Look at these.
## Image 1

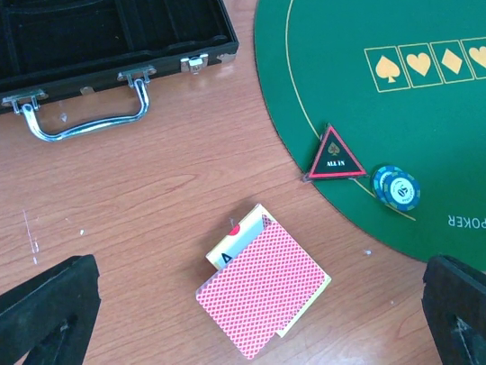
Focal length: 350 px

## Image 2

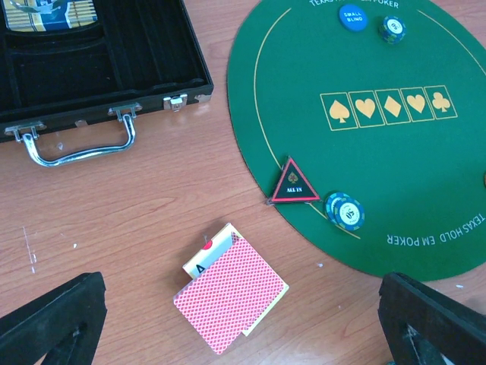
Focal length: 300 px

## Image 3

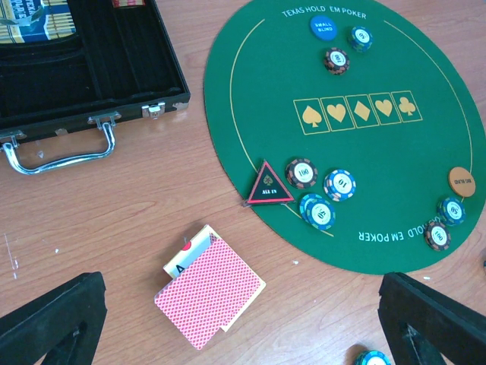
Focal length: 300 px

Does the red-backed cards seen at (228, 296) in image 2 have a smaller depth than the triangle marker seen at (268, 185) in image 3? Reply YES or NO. YES.
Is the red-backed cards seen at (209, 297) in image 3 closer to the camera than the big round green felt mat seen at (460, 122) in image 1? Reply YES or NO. YES.
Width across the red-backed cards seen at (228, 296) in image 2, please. Roughly 91 mm.
